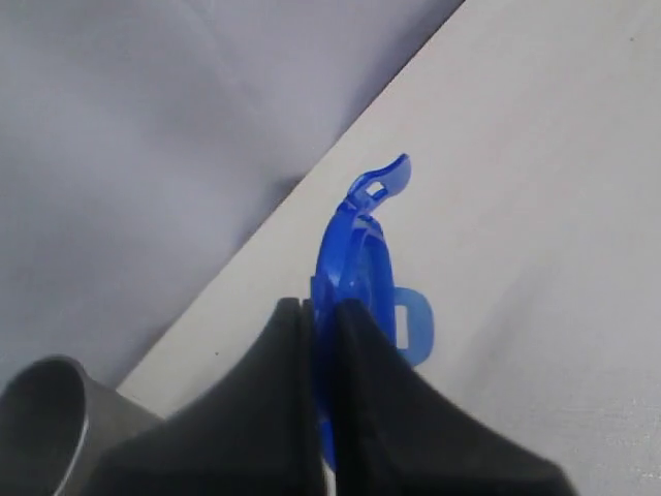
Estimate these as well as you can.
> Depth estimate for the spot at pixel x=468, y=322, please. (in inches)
Approximately 12.2 in.
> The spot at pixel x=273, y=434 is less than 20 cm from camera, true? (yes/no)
Yes
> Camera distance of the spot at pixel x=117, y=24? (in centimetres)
The depth is 31.8 cm.
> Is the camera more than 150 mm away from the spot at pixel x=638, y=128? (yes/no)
Yes
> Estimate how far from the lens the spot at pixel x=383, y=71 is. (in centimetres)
Somewhere near 47.7 cm.
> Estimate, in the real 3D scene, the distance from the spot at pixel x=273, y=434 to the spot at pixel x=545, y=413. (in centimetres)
About 24.0 cm.
